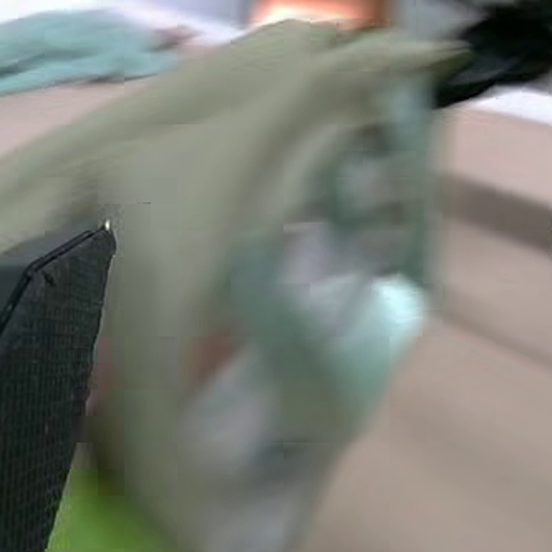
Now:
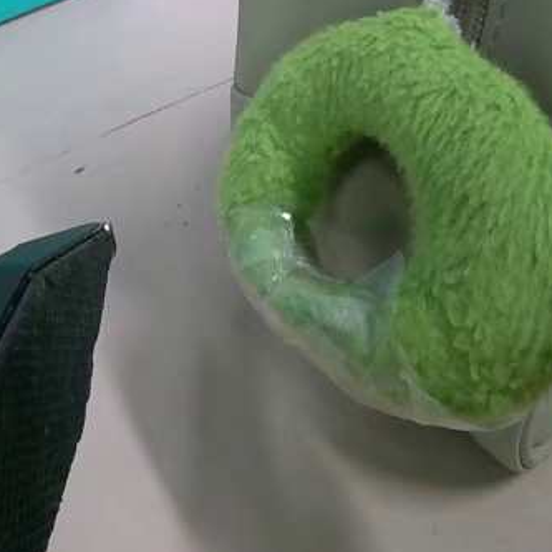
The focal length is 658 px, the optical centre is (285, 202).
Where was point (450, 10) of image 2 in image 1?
hidden
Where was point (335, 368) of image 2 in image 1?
out of view
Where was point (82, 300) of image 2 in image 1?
on the gripper
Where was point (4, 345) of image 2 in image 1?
on the gripper
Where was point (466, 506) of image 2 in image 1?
out of view
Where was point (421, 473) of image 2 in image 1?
out of view
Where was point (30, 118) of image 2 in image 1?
out of view
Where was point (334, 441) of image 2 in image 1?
out of view
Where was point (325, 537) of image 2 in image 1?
out of view
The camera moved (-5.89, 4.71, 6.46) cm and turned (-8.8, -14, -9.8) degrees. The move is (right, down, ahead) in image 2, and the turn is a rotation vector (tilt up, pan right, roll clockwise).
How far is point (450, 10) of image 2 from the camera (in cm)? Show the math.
Match in image 1: hidden, so can't triangulate
Depth: about 11.4 cm
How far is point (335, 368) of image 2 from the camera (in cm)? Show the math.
Match in image 1: out of view, so can't triangulate
Depth: about 10.1 cm
